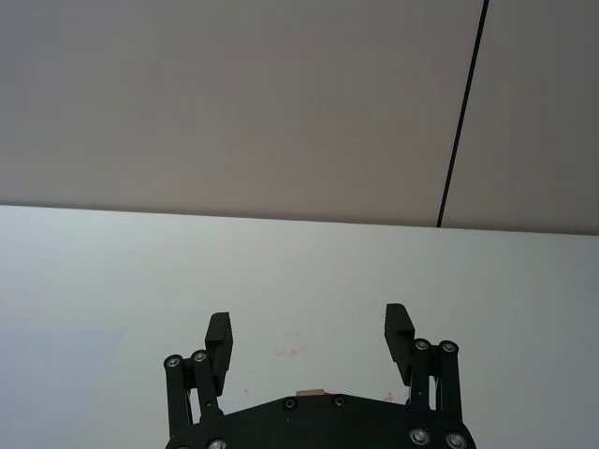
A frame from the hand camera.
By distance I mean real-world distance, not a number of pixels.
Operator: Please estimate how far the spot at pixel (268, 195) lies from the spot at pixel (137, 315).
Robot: about 19.6 centimetres
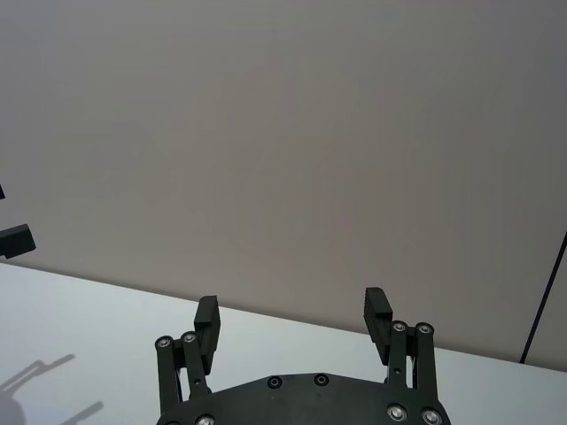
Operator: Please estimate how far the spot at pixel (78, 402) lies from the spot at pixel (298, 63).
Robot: about 40.7 centimetres
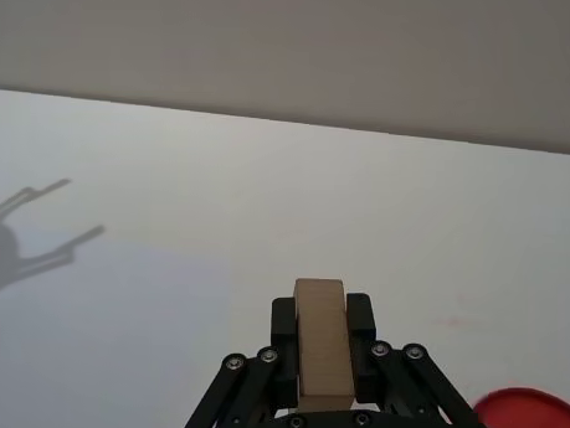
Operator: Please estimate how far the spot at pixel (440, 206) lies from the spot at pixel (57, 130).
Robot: about 40.3 centimetres
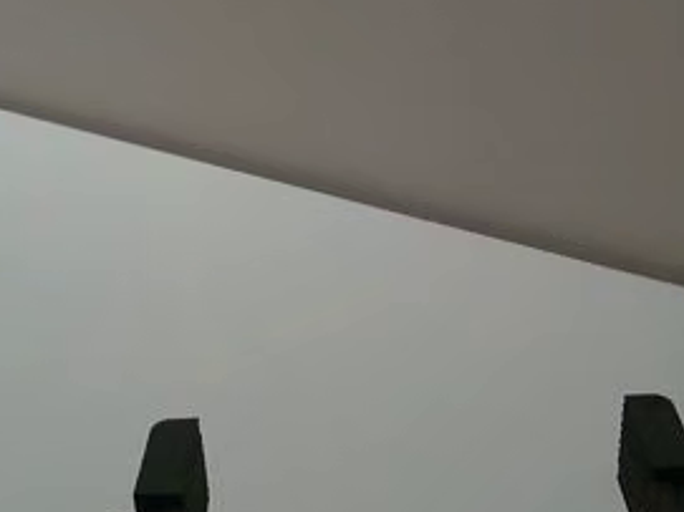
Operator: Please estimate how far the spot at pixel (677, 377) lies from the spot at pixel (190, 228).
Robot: about 20.9 centimetres
